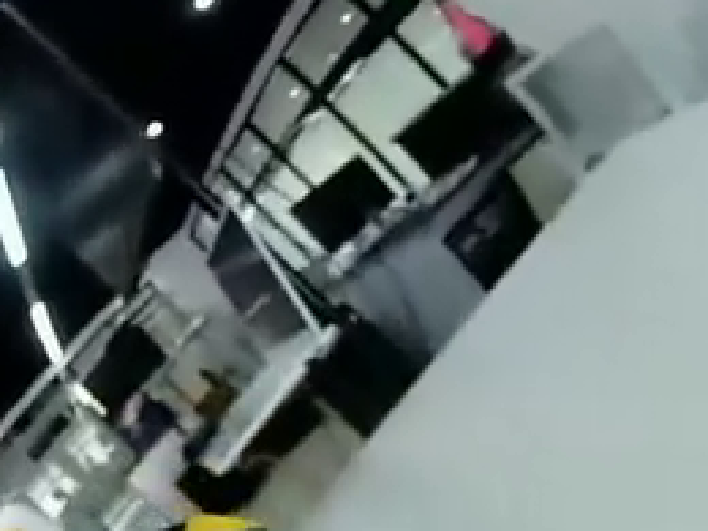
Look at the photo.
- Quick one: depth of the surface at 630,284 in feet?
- 1.7 ft.
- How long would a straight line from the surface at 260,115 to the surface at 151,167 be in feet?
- 14.2 ft.
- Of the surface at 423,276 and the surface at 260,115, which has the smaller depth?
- The surface at 423,276.
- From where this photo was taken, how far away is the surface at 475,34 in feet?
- 7.8 ft.
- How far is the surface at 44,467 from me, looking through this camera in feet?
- 15.1 ft.
